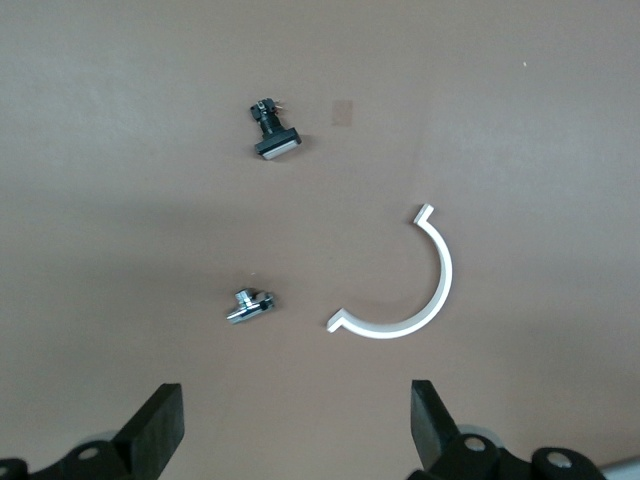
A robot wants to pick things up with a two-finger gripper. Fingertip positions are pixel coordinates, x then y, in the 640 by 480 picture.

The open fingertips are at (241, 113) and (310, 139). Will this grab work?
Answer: Yes

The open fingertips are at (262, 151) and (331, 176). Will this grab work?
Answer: No

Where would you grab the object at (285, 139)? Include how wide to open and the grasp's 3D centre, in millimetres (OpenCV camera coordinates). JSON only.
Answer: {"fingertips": [[242, 125], [311, 145]], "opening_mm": 83, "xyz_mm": [-54, -128, 455]}

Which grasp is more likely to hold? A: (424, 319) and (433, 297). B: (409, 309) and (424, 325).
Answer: B

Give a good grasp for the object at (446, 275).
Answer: [[408, 305], [436, 321]]

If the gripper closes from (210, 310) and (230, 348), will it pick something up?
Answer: No

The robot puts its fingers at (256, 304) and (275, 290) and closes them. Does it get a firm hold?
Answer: No

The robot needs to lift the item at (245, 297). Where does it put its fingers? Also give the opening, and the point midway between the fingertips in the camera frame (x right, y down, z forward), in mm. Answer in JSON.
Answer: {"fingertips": [[238, 281], [258, 321]], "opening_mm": 57, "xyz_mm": [-95, 73, 493]}

